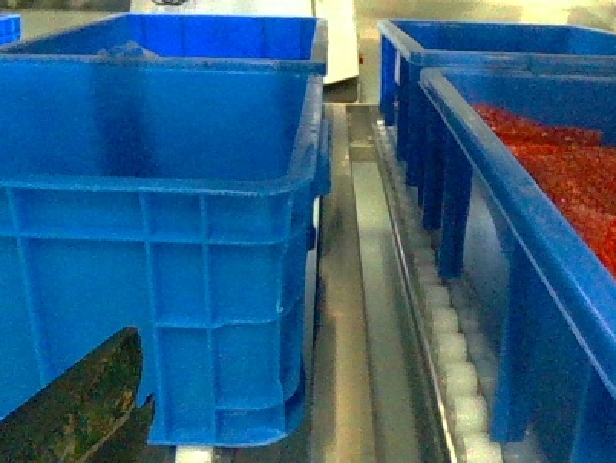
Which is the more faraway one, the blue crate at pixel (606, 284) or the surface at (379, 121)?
the surface at (379, 121)
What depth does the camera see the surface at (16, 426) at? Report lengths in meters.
0.078 m
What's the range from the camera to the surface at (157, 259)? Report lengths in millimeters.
307 mm
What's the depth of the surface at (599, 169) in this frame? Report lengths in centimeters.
50.6 cm
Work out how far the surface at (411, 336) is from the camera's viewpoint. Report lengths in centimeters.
51.5 cm
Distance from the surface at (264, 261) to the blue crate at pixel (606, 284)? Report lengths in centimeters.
15.9 cm
